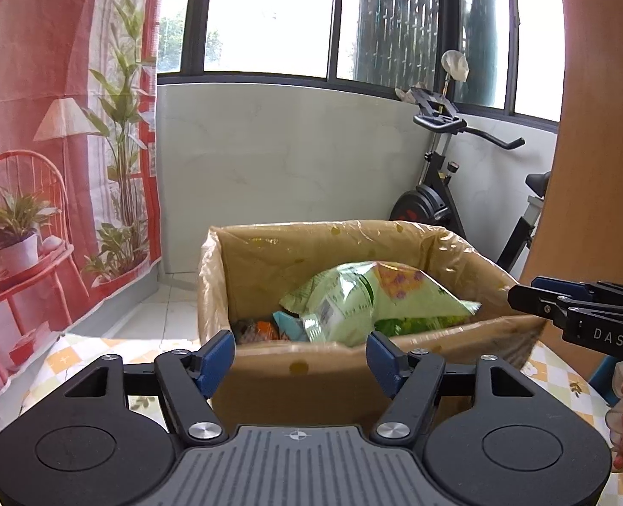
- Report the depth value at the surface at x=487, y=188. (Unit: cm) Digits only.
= 130.9
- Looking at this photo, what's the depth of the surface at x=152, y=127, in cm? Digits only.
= 108.3
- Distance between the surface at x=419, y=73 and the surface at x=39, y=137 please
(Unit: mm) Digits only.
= 1893
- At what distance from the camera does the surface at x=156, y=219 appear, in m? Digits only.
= 1.216
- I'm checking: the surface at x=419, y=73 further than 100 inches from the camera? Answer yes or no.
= No.
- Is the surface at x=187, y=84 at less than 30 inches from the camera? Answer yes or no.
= No.
